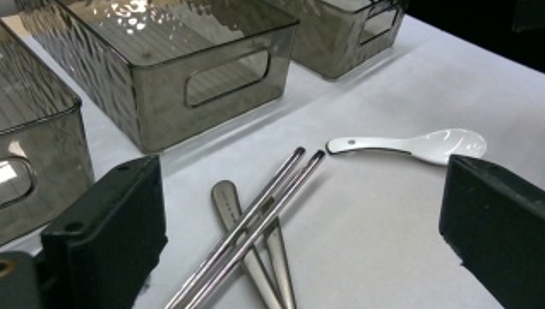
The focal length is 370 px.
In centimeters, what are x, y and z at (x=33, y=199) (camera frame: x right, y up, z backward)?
(-13.2, -2.5, -20.6)

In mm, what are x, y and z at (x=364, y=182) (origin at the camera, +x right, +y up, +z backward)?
(72, -22, -292)

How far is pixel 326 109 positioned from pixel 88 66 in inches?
8.24

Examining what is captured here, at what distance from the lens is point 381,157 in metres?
0.318

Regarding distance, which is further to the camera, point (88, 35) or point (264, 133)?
point (264, 133)

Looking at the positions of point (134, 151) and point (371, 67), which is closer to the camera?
point (134, 151)

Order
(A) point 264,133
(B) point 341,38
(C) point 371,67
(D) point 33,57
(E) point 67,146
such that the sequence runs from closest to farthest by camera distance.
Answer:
(E) point 67,146, (D) point 33,57, (A) point 264,133, (B) point 341,38, (C) point 371,67

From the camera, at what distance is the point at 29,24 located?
36.5 centimetres

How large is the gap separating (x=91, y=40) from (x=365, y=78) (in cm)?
27.5

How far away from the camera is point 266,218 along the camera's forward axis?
24.4 centimetres

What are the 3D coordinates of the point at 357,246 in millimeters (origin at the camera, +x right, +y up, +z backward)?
(57, -61, -249)

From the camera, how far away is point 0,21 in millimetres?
251

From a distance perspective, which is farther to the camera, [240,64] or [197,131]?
[240,64]

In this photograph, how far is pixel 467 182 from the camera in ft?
0.276

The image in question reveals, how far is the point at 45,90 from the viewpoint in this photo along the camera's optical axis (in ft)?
0.774

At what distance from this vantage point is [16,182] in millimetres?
235

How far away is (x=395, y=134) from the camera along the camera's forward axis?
13.53 inches

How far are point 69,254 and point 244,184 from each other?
21.3cm

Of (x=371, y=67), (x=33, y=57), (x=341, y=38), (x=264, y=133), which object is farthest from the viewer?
(x=371, y=67)

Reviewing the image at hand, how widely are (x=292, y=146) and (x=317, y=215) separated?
0.233ft

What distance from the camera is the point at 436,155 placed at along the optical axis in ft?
1.029

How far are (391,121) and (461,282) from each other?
0.167 metres

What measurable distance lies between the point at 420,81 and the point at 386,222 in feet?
0.733
